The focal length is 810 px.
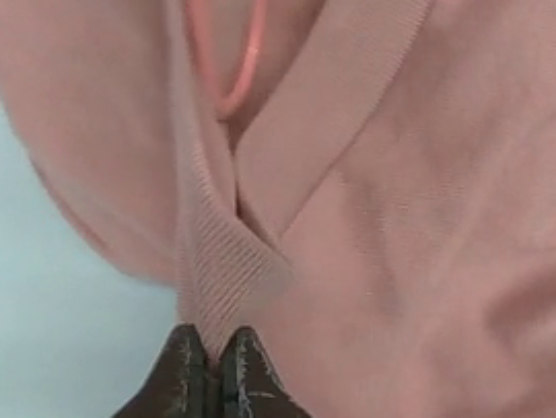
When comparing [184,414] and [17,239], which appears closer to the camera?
[184,414]

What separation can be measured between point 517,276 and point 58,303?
0.505ft

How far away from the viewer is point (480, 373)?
8.35 inches

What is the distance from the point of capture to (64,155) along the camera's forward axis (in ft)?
0.663

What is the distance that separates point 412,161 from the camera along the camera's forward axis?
18.6cm

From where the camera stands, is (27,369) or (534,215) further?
(27,369)

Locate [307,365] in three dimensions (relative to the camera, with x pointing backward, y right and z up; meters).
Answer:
(-0.206, 0.008, -0.040)

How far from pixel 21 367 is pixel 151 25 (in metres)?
0.154

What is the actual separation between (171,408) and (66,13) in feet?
0.383

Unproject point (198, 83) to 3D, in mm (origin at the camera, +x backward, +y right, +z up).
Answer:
(-180, -18, 28)

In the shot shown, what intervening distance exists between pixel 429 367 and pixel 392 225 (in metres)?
0.048

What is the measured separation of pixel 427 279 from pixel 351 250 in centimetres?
1.9

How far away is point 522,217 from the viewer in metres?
0.193

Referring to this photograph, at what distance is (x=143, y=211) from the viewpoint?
20.3cm

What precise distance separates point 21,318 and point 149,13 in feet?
0.463

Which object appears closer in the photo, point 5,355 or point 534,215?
point 534,215

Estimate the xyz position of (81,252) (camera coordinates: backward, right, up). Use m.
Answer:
(-0.268, -0.066, -0.015)

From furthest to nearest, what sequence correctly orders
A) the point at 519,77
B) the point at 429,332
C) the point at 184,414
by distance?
the point at 429,332 → the point at 519,77 → the point at 184,414

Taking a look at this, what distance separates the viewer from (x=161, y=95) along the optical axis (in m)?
0.188

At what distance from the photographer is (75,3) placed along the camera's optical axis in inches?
7.25

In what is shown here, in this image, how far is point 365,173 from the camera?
0.189 m

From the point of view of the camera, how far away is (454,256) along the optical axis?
19.3 centimetres

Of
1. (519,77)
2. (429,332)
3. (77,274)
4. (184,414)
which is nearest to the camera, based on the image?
(184,414)
